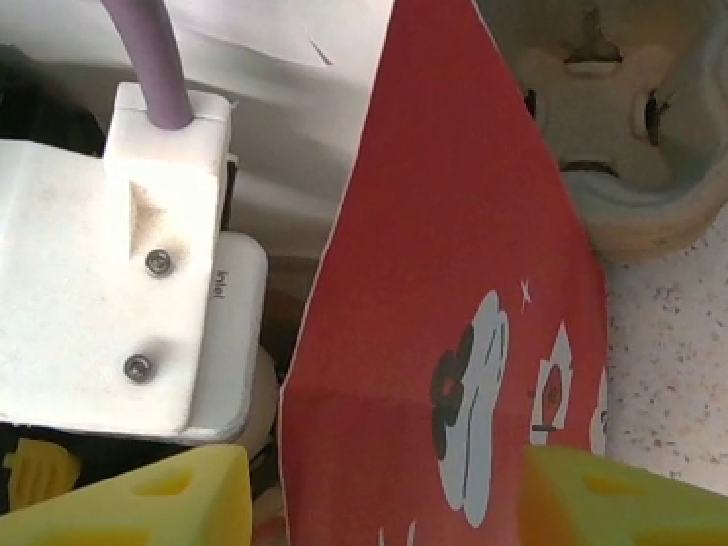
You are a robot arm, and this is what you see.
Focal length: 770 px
The paper bag near (427,229): lateral and vertical shift needed to align the TCP? (in centimeters) Roughly is fine. Use signs: + is right and up.
Answer:
(1, 2)
Give me the range from the camera to the paper bag near (427,229). (in centimeters) Roughly is fine.
Answer:
11
